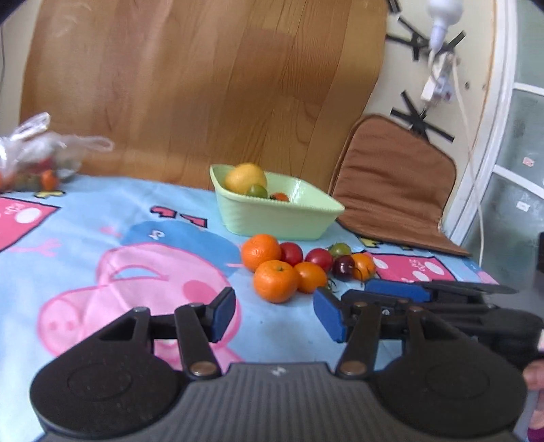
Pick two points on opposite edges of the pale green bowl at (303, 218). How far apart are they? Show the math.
Physical size ≈ 15.2 cm
Edges: (216, 197), (336, 217)
Size in pixels = sqrt((336 - 216)^2 + (217 - 197)^2) = 122 px
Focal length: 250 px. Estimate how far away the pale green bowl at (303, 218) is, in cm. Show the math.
Distance = focal length * physical size / size in pixels = 250 * 15.2 / 122 = 31.1 cm
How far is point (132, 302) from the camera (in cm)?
16.0
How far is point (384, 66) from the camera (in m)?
0.412
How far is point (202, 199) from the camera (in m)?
0.373
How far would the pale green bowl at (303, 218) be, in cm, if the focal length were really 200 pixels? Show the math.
Distance = focal length * physical size / size in pixels = 200 * 15.2 / 122 = 24.9 cm
